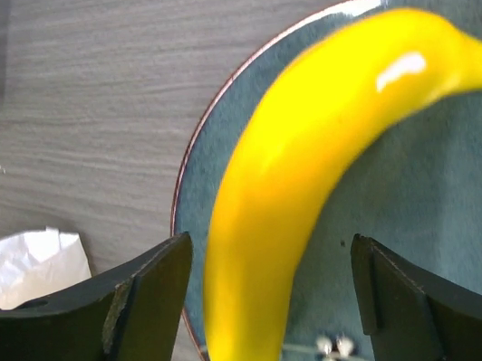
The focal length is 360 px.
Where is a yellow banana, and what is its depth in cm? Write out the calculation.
Location: (304, 176)
Edge pixels: (203, 316), (455, 27)
Apparent size = √((455 − 203)² + (316 − 27)²) = 383 px
True size ≈ 12.4 cm
Depth = focal length × true size / apparent size = 360 × 12.4 / 383 = 11.7 cm
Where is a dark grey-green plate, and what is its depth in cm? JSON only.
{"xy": [458, 213], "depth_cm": 14.8}
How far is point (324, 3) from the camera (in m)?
0.178
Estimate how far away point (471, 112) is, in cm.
14.3
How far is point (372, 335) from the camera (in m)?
0.126
